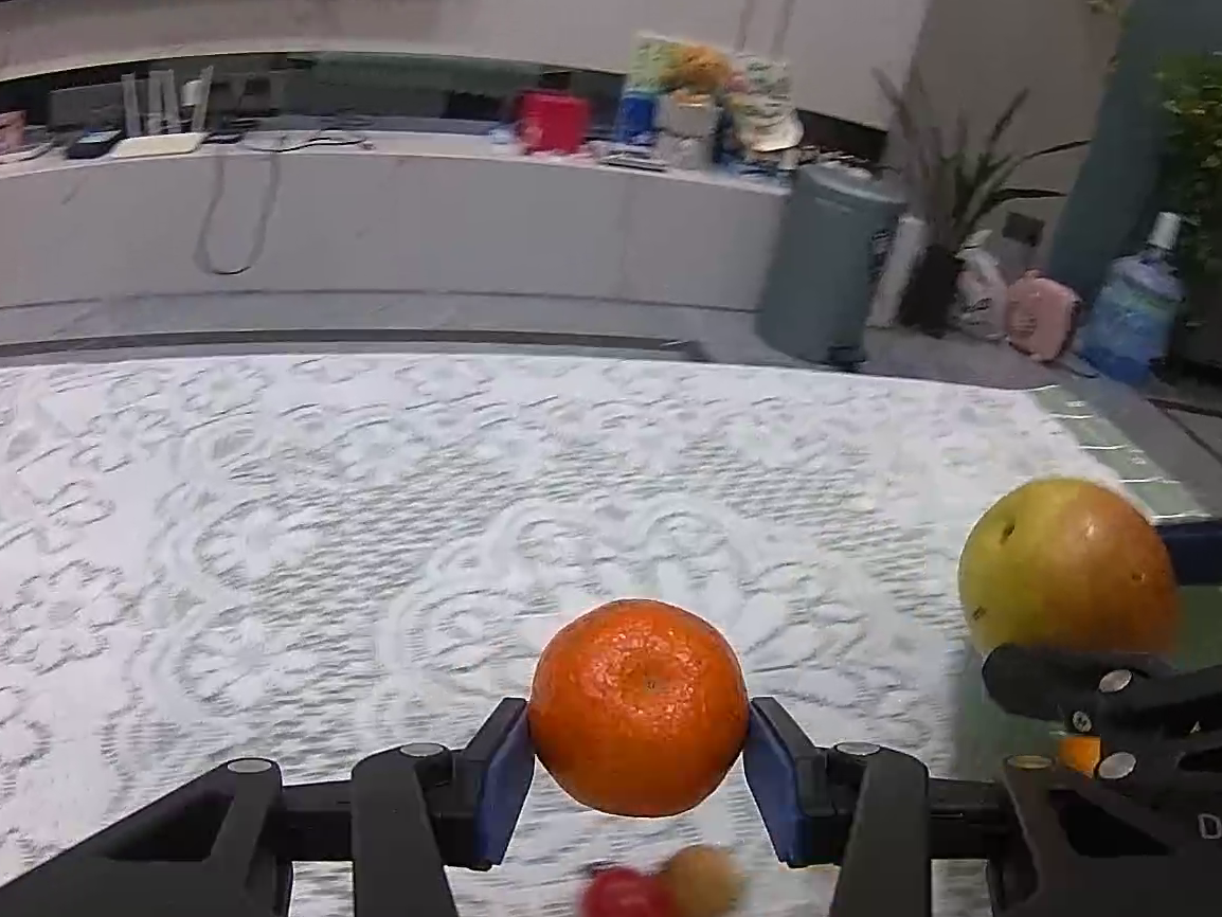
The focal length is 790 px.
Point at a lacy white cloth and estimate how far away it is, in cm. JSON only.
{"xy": [92, 583], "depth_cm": 28.6}
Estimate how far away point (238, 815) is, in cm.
8.1
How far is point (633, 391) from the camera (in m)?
0.513
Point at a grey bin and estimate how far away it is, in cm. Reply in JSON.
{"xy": [840, 216], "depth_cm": 151.9}
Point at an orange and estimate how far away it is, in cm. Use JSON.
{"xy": [640, 703], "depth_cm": 13.2}
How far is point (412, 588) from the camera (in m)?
0.331
